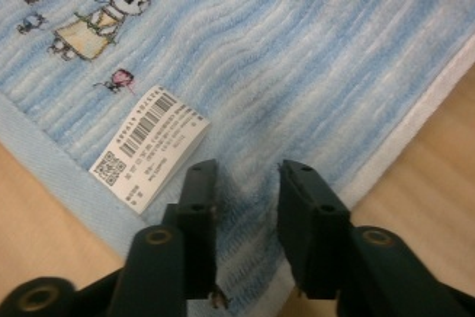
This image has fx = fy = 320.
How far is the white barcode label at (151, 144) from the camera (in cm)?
12.4
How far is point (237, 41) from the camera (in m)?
0.124
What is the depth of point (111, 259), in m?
0.108
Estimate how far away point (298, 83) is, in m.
0.114
